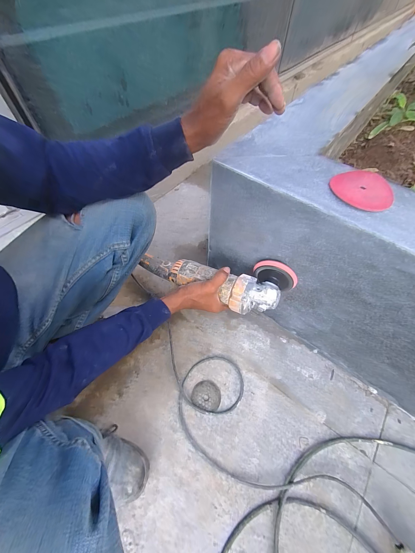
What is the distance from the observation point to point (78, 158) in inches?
11.95

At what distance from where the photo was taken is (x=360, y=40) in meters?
1.846

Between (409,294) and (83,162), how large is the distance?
0.516m

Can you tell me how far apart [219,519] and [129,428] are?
0.252 meters

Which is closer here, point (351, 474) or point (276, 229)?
point (276, 229)

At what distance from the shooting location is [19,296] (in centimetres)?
36.4

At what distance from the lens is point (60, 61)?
20.44 inches

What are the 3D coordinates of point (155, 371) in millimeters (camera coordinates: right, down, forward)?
(-135, 250, 583)

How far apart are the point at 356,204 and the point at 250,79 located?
0.234 metres

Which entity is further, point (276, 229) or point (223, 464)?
point (223, 464)

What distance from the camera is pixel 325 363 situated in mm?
599

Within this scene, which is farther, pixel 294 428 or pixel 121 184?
pixel 294 428

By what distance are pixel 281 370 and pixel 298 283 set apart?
10.21 inches

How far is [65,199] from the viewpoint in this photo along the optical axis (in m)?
0.323

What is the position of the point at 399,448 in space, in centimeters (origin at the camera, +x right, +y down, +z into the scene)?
(43.1, 38.5, 49.9)

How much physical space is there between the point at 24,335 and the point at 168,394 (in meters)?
0.340

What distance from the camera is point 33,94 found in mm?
504

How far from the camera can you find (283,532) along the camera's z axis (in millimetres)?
427

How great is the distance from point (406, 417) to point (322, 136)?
67.1 cm

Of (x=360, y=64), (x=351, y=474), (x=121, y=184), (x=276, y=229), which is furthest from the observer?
(x=360, y=64)

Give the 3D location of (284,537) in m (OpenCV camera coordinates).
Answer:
(0.146, 0.497, 0.423)

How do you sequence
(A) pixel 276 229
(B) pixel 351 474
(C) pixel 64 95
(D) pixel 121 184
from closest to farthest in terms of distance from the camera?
1. (D) pixel 121 184
2. (A) pixel 276 229
3. (B) pixel 351 474
4. (C) pixel 64 95

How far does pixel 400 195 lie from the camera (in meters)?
0.365
